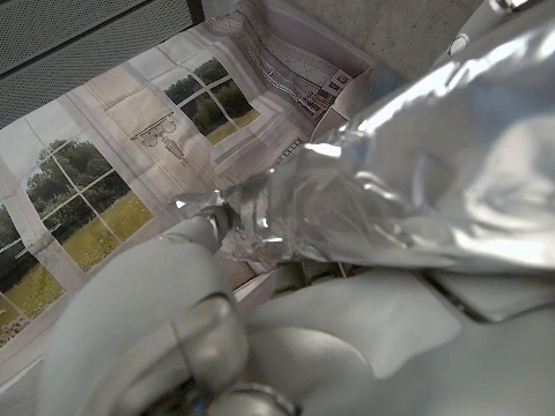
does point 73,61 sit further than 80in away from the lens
no
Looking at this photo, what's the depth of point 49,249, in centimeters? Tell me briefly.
Along the camera's viewing axis, point 49,249 is 47.5cm out.
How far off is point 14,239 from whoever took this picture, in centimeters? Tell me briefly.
From the viewpoint of this photo, point 14,239 is 47.3cm away.
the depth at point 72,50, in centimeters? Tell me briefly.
Point 72,50 lies at roughly 115.9cm from the camera.
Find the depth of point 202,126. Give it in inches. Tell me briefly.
The z-distance from the camera to point 202,126 is 24.2in.
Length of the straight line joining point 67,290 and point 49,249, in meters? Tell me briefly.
Taking depth into account, point 67,290 and point 49,249 are 0.079m apart.
